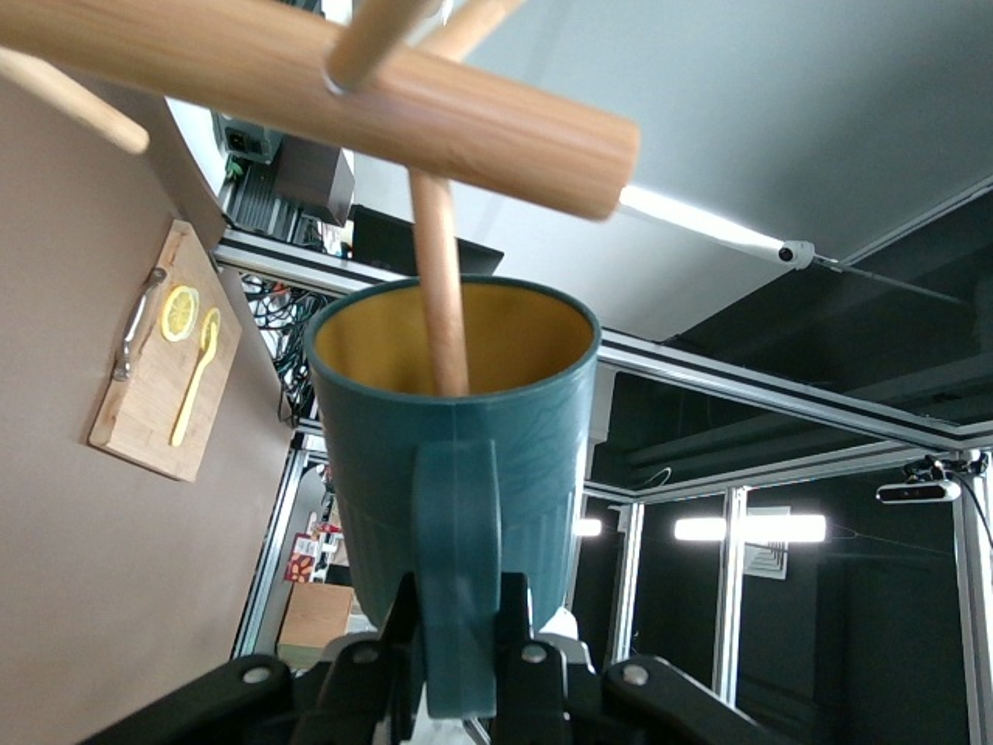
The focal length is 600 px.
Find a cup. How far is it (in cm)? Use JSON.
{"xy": [456, 489], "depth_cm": 12.6}
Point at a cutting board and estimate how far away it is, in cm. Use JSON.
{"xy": [135, 419], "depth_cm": 59.5}
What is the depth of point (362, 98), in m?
0.121
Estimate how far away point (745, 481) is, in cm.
144.9
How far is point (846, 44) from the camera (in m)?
2.259
